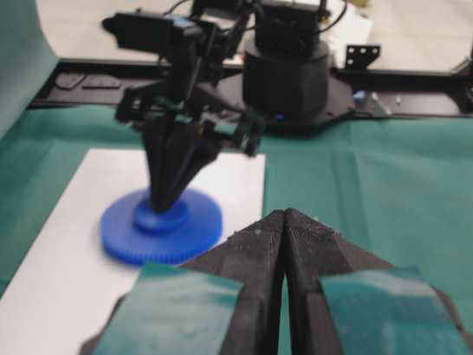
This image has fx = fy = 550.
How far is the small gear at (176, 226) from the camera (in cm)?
51.9
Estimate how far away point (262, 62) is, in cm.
71.7
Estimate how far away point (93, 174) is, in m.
0.63
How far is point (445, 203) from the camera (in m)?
0.61
